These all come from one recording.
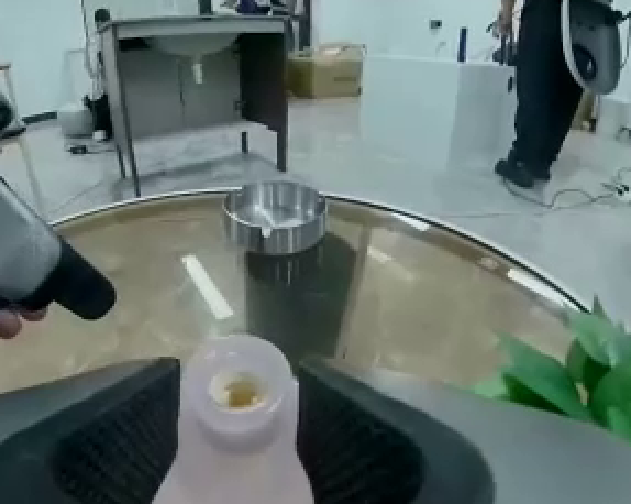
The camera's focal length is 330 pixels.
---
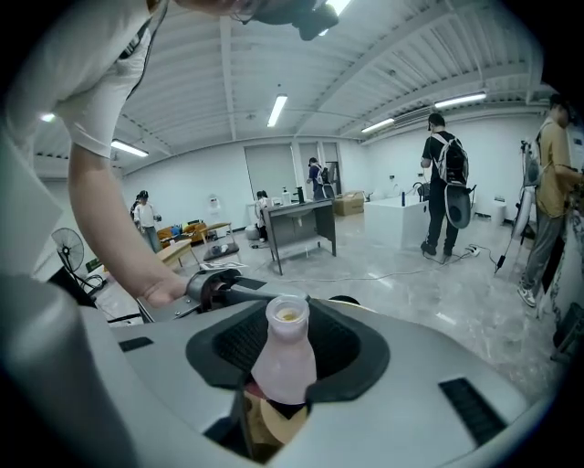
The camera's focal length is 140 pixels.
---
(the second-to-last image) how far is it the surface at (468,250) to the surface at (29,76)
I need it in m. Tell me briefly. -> Somewhere around 4.38 metres.
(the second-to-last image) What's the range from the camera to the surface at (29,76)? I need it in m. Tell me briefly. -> Close to 2.48 metres.
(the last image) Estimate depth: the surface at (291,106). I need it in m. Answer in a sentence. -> I'd estimate 2.60 metres.
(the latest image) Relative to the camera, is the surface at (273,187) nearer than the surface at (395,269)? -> No.
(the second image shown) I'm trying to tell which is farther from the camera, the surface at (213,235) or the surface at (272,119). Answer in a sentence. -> The surface at (213,235) is deeper.
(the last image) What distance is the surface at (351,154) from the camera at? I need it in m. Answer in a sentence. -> I'd say 4.90 metres.
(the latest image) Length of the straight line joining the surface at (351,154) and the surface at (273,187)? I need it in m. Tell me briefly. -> Best guess: 3.57 metres.
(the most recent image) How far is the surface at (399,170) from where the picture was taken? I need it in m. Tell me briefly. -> About 3.96 metres from the camera.
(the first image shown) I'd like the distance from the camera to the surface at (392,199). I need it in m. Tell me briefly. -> 1.48 metres or so.
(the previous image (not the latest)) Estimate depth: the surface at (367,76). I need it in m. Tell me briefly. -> Roughly 2.01 metres from the viewpoint.
